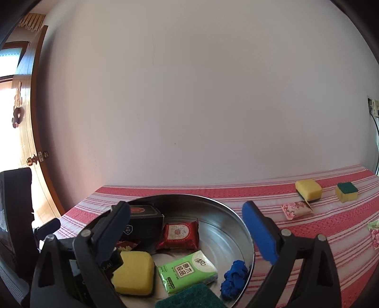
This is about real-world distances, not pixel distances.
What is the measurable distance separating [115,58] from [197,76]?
0.313 meters

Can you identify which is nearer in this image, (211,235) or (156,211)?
(211,235)

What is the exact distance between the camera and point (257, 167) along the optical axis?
39.3 cm

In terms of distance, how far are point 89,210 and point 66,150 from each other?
425mm

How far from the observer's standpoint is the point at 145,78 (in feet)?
1.249

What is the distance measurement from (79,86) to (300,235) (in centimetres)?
83.9

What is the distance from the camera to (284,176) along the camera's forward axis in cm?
37.9

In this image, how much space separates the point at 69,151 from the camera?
56.6 centimetres

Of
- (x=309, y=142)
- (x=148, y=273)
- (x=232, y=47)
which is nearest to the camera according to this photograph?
(x=148, y=273)

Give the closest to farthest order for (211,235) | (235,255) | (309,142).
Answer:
(235,255) < (211,235) < (309,142)

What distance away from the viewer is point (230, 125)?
0.375 metres

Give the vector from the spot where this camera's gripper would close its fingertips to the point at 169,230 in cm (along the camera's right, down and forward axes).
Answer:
(-2.8, 8.0, 9.9)

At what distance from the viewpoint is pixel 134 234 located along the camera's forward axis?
0.220m

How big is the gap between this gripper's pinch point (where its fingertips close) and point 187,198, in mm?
140

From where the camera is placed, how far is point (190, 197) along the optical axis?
263mm

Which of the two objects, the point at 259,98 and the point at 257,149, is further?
the point at 257,149

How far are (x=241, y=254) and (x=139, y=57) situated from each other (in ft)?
1.810

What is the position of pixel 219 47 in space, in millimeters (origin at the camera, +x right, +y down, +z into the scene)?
(94, -316, 304)

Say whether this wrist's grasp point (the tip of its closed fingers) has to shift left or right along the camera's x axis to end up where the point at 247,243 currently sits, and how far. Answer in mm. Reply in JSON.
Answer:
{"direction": "right", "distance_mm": 80}

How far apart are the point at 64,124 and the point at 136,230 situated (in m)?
0.677

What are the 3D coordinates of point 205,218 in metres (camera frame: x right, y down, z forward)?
(0.037, 0.105, 0.255)

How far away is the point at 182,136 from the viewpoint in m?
0.416

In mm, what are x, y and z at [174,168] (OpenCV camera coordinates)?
(-33, 19, 456)

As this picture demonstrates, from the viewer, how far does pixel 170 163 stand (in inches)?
17.88

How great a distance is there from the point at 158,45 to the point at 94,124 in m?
0.373

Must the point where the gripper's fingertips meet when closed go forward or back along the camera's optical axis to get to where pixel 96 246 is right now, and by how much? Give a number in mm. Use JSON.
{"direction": "back", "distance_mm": 72}

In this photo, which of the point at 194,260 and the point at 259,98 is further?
the point at 259,98
